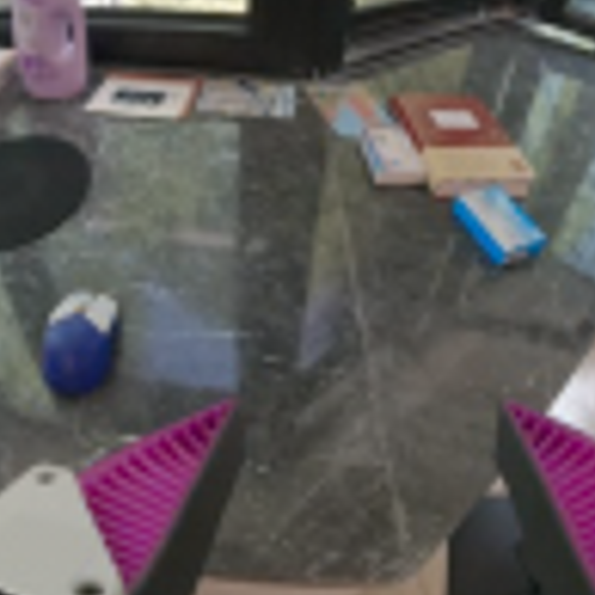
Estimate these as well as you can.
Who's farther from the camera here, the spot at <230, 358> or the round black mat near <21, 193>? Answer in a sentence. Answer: It's the round black mat near <21, 193>.
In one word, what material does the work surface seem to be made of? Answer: Stone
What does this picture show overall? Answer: A gripper with magenta ribbed fingers reaches over a dark, shiny tabletop holding a computer mouse, small boxes, cards and a pink container.
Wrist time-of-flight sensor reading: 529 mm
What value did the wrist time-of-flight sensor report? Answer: 529 mm
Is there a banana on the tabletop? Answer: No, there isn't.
